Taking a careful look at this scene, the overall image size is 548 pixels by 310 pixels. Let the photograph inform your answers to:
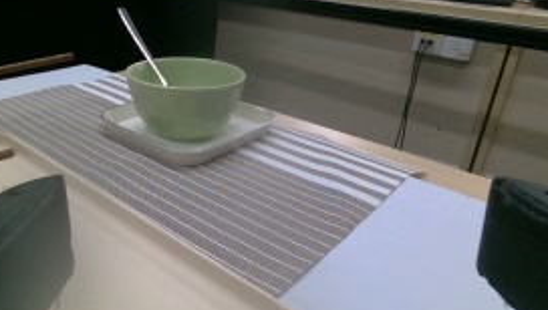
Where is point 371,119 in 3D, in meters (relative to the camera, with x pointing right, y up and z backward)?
(0.350, 0.127, -1.632)

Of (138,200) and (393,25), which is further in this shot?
(393,25)

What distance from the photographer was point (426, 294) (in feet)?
0.896

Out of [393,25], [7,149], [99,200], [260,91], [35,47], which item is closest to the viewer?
[99,200]

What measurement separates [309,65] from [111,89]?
1.188 m

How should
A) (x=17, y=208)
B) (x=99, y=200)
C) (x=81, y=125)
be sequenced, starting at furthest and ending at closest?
1. (x=81, y=125)
2. (x=99, y=200)
3. (x=17, y=208)

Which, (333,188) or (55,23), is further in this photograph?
(55,23)

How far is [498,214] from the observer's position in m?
0.087

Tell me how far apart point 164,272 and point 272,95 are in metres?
1.601

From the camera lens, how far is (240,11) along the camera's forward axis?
178.3 centimetres

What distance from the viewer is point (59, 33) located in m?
1.006

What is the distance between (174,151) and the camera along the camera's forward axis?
0.395 meters

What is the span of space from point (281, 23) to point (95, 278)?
157.1 cm

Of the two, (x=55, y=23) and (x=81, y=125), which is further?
(x=55, y=23)

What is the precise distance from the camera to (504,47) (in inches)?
52.85

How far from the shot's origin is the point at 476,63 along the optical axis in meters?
1.392

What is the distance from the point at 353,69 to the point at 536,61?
547mm

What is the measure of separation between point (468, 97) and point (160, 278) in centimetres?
138.5

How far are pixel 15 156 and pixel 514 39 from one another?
1164 millimetres

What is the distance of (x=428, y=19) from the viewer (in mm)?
1260

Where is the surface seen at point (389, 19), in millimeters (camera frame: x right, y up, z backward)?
(335, 398, -1322)

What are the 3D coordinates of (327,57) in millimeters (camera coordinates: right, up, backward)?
(192, 359, -1642)

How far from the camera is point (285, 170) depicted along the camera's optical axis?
0.411 m
